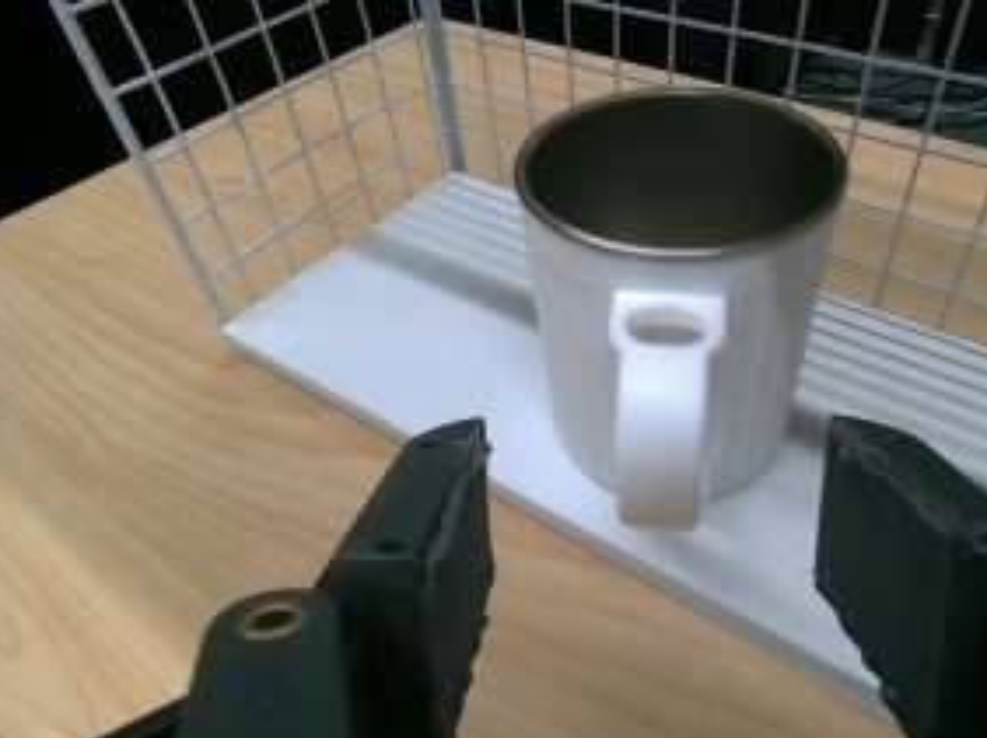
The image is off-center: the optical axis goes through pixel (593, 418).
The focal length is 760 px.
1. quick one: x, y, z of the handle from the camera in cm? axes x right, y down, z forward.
(1.6, -2.3, 18.0)
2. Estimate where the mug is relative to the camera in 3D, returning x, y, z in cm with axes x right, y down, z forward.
(2.8, -7.7, 24.7)
